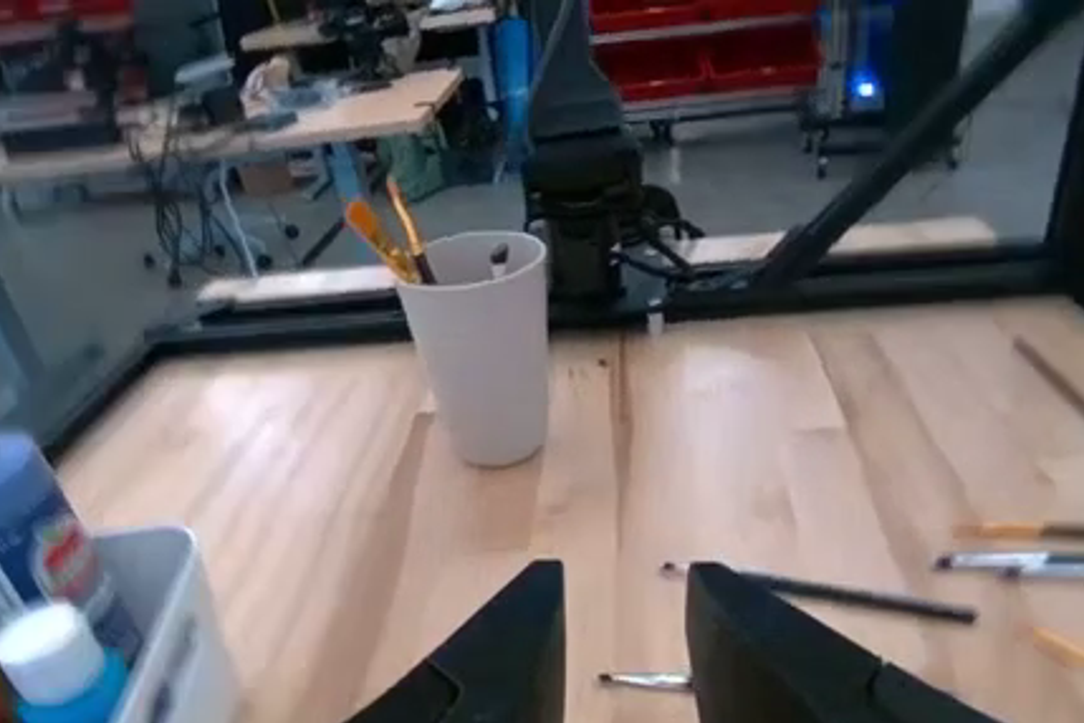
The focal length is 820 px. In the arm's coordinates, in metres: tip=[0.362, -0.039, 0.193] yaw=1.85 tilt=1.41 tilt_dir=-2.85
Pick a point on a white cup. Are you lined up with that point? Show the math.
White cup: at (478, 314)
Spot straight below the gripper: below the image
Error right in the image ≈ -0.057 m
Error up in the image ≈ 0.322 m
Image right, in the arm's axes = (cos(yaw), sin(yaw)) = (cos(1.85), sin(1.85)) = (-0.276, 0.961)
Image up, in the arm's axes = (-sin(yaw), cos(yaw)) = (-0.961, -0.276)
Move = error right × image right + error up × image up = -0.057 × (-0.276, 0.961) + 0.322 × (-0.961, -0.276) = (-0.294, -0.144) m
Target = tip + move = (0.362, -0.039) + (-0.294, -0.144) = (0.068, -0.183) m
Length of the move = √((-0.294)² + (-0.144)²) = 0.327 m
Lined up (within 0.02 m)? 0.327 ≥ 0.02, so no
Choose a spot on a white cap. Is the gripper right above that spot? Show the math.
White cap: at (46, 645)
Spot straight below the gripper: below the image
Error right in the image ≈ -0.181 m
Error up in the image ≈ 0.109 m
Image right, in the arm's axes = (cos(yaw), sin(yaw)) = (cos(1.85), sin(1.85)) = (-0.276, 0.961)
Image up, in the arm's axes = (-sin(yaw), cos(yaw)) = (-0.961, -0.276)
Move = error right × image right + error up × image up = -0.181 × (-0.276, 0.961) + 0.109 × (-0.961, -0.276) = (-0.055, -0.204) m
Target = tip + move = (0.362, -0.039) + (-0.055, -0.204) = (0.307, -0.243) m
Length of the move = √((-0.055)² + (-0.204)²) = 0.211 m
Lined up (within 0.02 m)? 0.211 ≥ 0.02, so no
